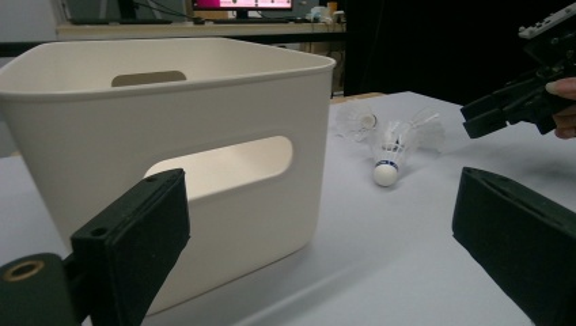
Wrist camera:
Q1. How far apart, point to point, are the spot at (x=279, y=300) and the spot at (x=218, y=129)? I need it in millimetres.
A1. ~128 mm

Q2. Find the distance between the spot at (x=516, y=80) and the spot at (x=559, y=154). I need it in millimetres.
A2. ~148 mm

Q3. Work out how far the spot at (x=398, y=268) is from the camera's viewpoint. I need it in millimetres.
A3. ~230 mm

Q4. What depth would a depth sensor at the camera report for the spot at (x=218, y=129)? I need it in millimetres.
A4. ~150 mm

